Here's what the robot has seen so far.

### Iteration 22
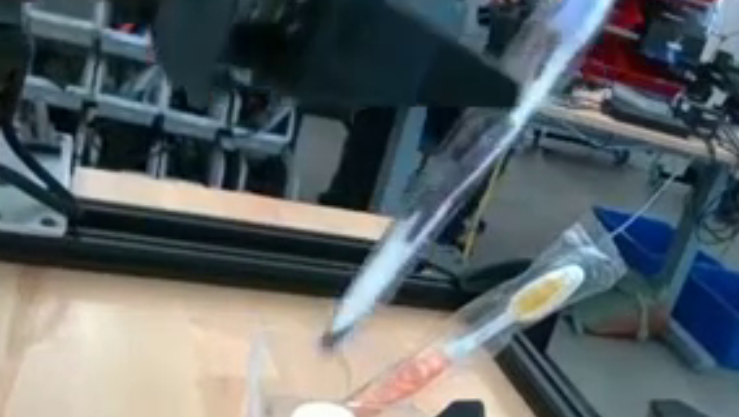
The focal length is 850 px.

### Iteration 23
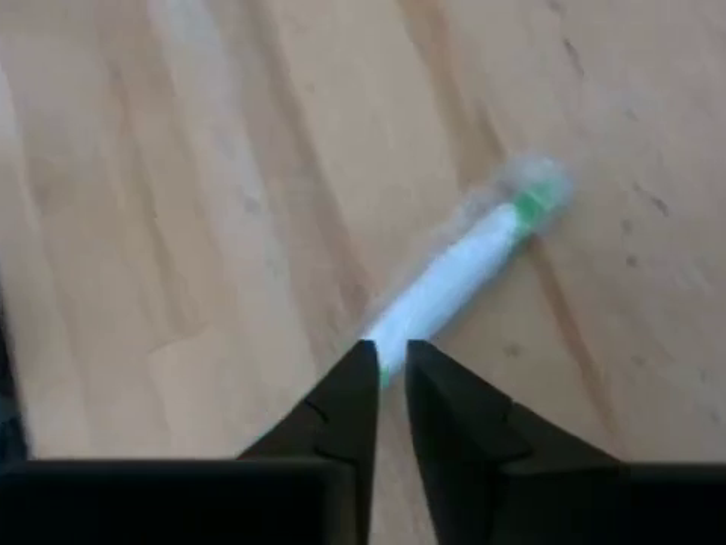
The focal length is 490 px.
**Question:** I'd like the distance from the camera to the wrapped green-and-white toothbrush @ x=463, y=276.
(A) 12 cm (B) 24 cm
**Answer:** A

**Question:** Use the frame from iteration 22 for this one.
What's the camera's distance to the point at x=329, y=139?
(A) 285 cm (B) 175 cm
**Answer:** A

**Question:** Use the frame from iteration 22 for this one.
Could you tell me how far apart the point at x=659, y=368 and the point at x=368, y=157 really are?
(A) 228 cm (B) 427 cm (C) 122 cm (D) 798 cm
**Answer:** C

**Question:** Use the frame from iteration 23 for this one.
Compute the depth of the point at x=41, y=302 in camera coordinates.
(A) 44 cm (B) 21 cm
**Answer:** B

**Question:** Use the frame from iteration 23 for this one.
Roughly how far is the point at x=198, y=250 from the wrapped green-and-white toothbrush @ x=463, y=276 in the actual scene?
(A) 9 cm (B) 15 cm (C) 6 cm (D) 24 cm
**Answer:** A

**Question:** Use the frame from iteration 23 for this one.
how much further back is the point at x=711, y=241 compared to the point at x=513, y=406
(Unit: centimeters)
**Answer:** 3 cm.

